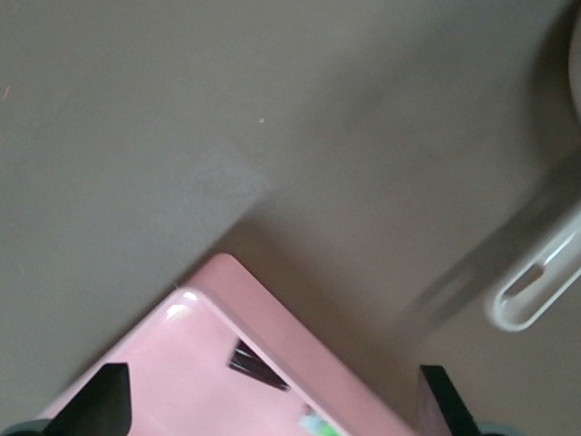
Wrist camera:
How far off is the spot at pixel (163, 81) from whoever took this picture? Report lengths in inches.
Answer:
Depth: 14.2 inches.
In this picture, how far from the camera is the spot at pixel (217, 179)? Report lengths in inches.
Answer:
14.8 inches, roughly.
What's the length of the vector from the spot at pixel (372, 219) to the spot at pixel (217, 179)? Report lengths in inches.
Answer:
Around 4.8 inches.
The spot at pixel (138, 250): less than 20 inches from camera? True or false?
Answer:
True
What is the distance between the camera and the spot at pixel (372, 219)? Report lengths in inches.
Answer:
It's 14.8 inches away.
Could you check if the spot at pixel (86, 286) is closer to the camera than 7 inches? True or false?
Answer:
False
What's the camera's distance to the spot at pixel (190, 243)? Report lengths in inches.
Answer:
15.4 inches or so.
